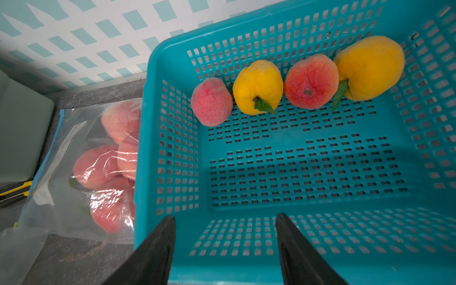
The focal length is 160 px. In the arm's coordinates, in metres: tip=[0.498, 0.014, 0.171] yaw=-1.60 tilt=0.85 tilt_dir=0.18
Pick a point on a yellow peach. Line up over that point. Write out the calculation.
Yellow peach: pixel (257, 86)
Spot straight below the gripper: (248, 215)
Gap right in the image ≈ 0.026 m
Gap up in the image ≈ 0.152 m
Image right, in the arm's axes = (cos(yaw), sin(yaw)) = (cos(-1.60), sin(-1.60)) = (-0.029, -1.000)
Image up, in the arm's axes = (-sin(yaw), cos(yaw)) = (1.000, -0.029)
Move = gap right * image right + gap up * image up = 0.026 * (-0.029, -1.000) + 0.152 * (1.000, -0.029) = (0.151, -0.030) m
New position = tip + move = (0.498, 0.014) + (0.151, -0.030) = (0.649, -0.016) m
Length of the move = sqrt(0.151^2 + (-0.030)^2) = 0.154 m
Already lined up (within 0.02 m)? 0.154 >= 0.02, so no
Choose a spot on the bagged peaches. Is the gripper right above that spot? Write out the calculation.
Bagged peaches: pixel (98, 167)
Spot straight below the gripper: (248, 215)
Gap right in the image ≈ -0.233 m
Gap up in the image ≈ 0.062 m
Image right, in the arm's axes = (cos(yaw), sin(yaw)) = (cos(-1.60), sin(-1.60)) = (-0.029, -1.000)
Image up, in the arm's axes = (-sin(yaw), cos(yaw)) = (1.000, -0.029)
Move = gap right * image right + gap up * image up = -0.233 * (-0.029, -1.000) + 0.062 * (1.000, -0.029) = (0.069, 0.231) m
New position = tip + move = (0.498, 0.014) + (0.069, 0.231) = (0.567, 0.245) m
Length of the move = sqrt(0.069^2 + 0.231^2) = 0.241 m
Lined up (within 0.02 m)? 0.241 >= 0.02, so no
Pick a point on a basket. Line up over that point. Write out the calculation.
Basket: pixel (296, 167)
Spot straight below the gripper: (248, 215)
Gap right in the image ≈ 0.072 m
Gap up in the image ≈ 0.060 m
Image right, in the arm's axes = (cos(yaw), sin(yaw)) = (cos(-1.60), sin(-1.60)) = (-0.029, -1.000)
Image up, in the arm's axes = (-sin(yaw), cos(yaw)) = (1.000, -0.029)
Move = gap right * image right + gap up * image up = 0.072 * (-0.029, -1.000) + 0.060 * (1.000, -0.029) = (0.058, -0.074) m
New position = tip + move = (0.498, 0.014) + (0.058, -0.074) = (0.556, -0.060) m
Length of the move = sqrt(0.058^2 + (-0.074)^2) = 0.094 m
Already lined up (within 0.02 m)? 0.094 >= 0.02, so no
